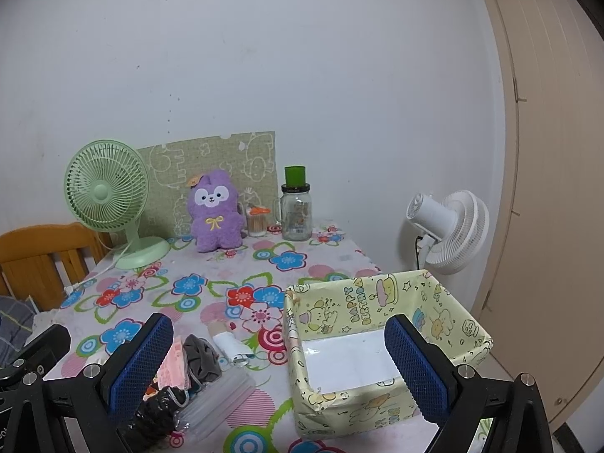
> Quick one: is the purple plush under 5.1cm wide?
nope
> Which one is farther, camera-wise: the purple plush or the green fan at pixel (105, 187)?
purple plush
> what is distance of the white fan at pixel (454, 225) to the camera
[centimeters] Just the number.
65.3
> What is the true 3D distance from the white fan at pixel (454, 225) to the yellow patterned fabric bin at pixel (327, 310)? [centimeters] Just the number.
61.1
